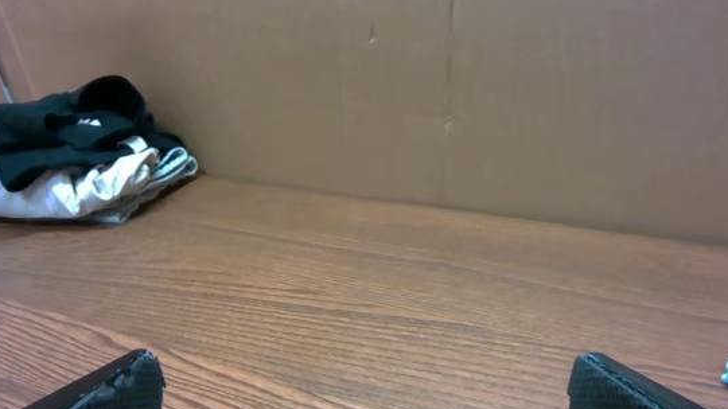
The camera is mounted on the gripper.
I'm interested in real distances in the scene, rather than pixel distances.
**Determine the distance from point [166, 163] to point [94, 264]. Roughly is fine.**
9 inches

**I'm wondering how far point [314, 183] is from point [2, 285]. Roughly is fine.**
16 inches

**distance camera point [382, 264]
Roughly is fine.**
20 inches

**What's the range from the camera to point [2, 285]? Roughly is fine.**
18 inches

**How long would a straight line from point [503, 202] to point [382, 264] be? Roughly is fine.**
9 inches

